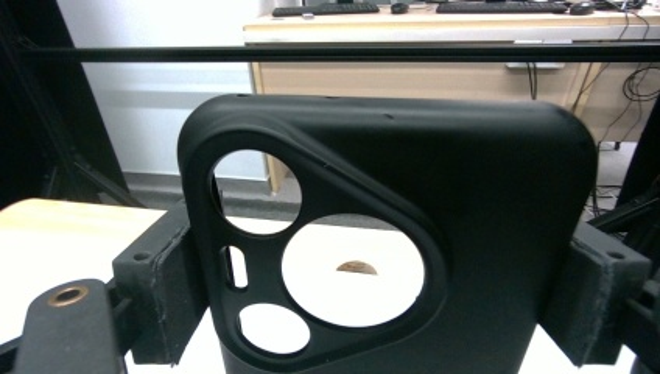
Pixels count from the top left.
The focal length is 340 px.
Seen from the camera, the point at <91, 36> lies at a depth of 133.5 cm.
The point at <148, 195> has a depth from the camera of 163.7 cm.
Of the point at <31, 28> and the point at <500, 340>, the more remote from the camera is the point at <31, 28>.
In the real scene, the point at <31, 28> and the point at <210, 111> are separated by 151.3 cm, point to point.
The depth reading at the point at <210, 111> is 6.9 cm.
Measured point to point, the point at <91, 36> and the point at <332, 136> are 168.9 cm apart.
